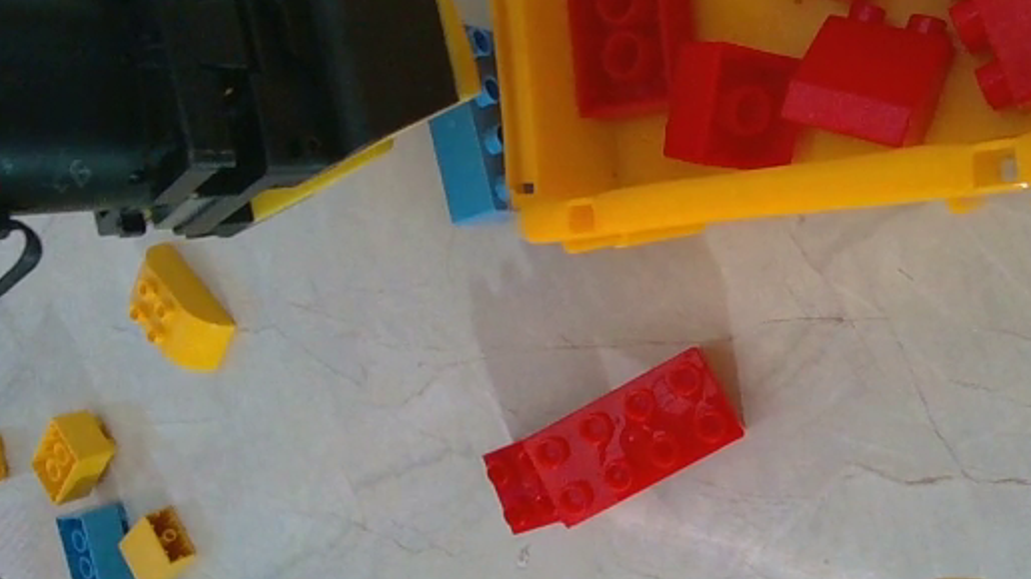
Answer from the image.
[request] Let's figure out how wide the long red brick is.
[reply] roughly 3.1 cm
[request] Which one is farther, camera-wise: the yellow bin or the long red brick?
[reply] the long red brick
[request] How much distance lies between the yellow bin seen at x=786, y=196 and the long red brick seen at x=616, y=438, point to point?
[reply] roughly 10.9 cm
